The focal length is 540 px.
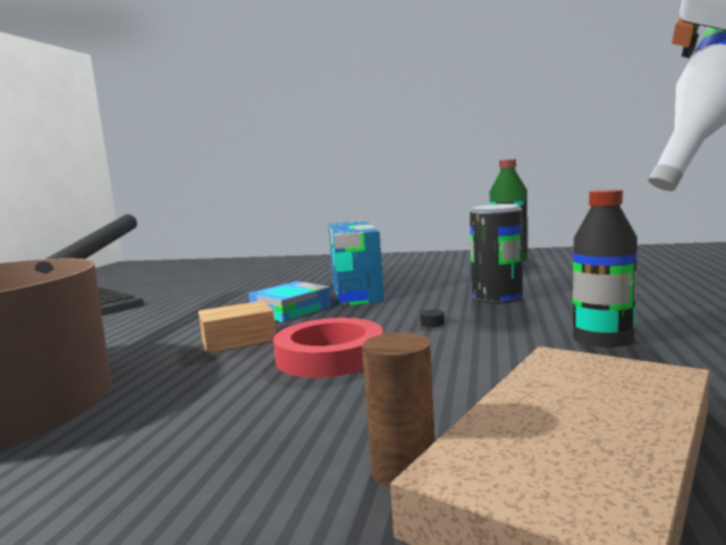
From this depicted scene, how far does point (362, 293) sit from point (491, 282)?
0.568ft

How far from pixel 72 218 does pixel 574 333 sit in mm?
1069

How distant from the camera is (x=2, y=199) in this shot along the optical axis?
100.3 cm

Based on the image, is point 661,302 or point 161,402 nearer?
point 161,402

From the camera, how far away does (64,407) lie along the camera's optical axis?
43.1 cm

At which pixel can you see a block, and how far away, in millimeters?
(237,326), 582 millimeters

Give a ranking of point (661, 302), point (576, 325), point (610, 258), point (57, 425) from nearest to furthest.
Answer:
point (57, 425) < point (610, 258) < point (576, 325) < point (661, 302)

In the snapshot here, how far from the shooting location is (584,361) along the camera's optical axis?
1.308 ft

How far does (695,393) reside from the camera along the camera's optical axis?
336 mm

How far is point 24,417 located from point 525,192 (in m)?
0.801

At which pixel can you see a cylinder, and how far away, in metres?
(397,401), 0.301 metres

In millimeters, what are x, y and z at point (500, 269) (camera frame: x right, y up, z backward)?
(174, 4, -678)

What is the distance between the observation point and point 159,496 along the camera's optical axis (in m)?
0.322

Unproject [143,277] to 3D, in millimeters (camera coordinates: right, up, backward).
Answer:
(-435, -10, -1063)

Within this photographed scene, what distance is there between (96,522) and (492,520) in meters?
0.219

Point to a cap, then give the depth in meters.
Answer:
(432, 318), 0.609 meters

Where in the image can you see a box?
(356, 262)

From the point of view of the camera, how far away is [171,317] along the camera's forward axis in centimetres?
74.0

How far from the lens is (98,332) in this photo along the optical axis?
47.6cm

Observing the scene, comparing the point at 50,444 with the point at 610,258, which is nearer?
the point at 50,444

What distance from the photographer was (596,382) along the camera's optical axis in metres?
0.362
